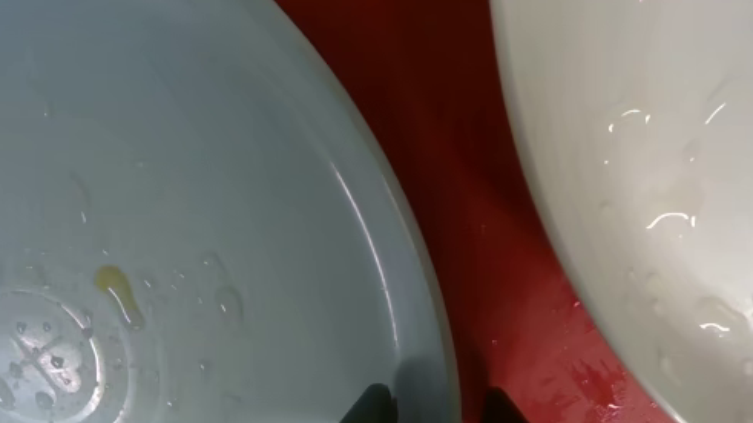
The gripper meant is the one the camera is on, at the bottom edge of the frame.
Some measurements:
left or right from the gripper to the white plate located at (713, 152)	Right
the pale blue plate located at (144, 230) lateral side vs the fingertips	Left
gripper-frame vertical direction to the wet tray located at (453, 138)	Up
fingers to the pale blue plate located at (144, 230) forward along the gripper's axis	20 millimetres
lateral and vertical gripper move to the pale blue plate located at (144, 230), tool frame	Left 59 millimetres, up 28 millimetres
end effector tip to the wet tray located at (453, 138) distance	51 millimetres
